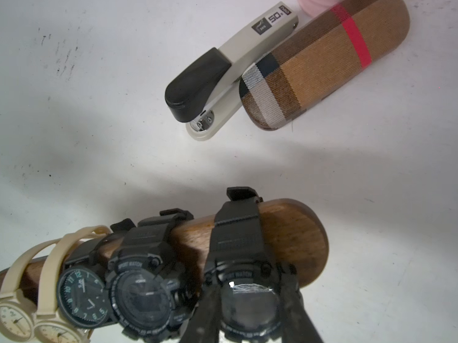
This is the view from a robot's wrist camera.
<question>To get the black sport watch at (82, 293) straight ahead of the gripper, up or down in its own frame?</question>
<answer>Down.</answer>
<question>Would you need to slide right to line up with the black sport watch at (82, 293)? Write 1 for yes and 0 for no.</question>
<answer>0</answer>
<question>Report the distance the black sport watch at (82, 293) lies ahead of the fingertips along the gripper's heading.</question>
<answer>About 0.9 inches.</answer>
